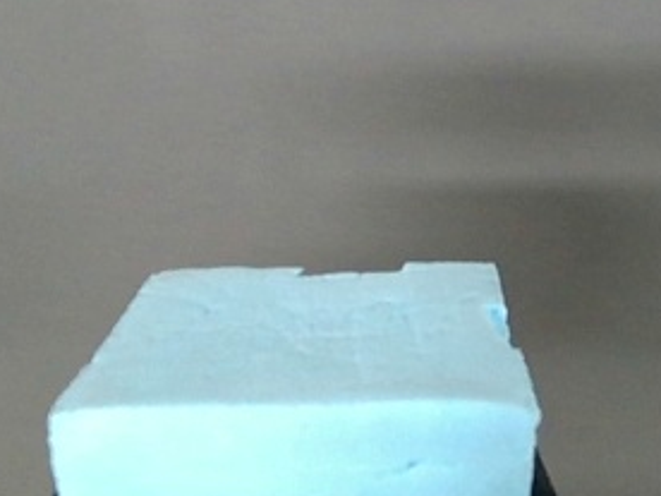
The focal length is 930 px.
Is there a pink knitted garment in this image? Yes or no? no
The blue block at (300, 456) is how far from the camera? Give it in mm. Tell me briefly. Close to 113 mm.
